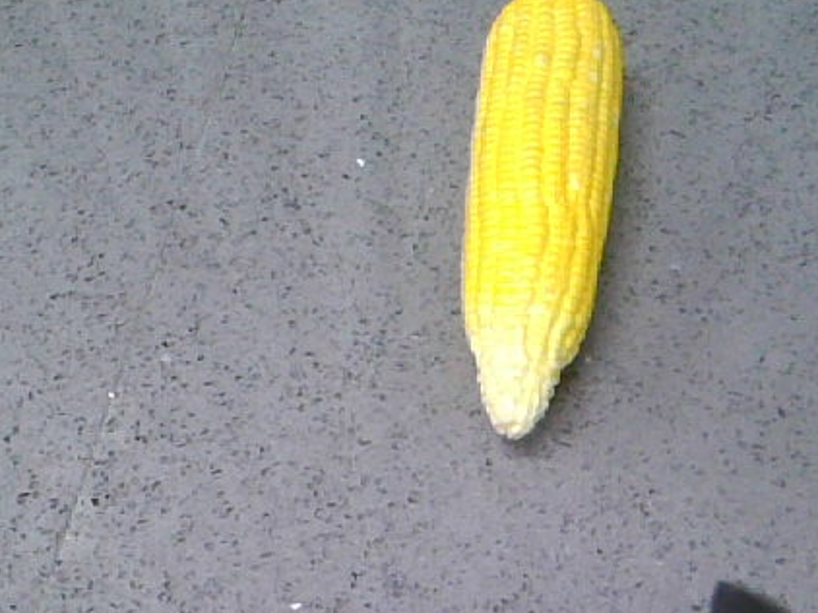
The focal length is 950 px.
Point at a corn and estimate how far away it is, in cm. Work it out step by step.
Pixel: (551, 70)
Edges: (466, 205), (606, 219)
Size in the image = √((606 - 466)² + (219 - 205)²) = 141 px
True size ≈ 4.6 cm
Distance = focal length × true size / size in the image = 950 × 4.6 / 141 = 31.0 cm
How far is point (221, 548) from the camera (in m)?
0.28
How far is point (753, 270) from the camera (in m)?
0.34
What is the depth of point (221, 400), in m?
0.31
